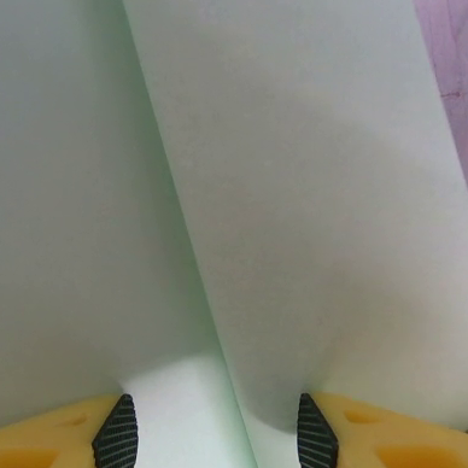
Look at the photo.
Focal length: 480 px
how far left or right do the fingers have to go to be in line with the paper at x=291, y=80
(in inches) Right 0.5 in.
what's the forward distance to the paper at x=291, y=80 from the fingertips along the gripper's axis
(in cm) 1.9 cm.
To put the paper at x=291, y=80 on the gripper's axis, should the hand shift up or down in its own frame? Up.
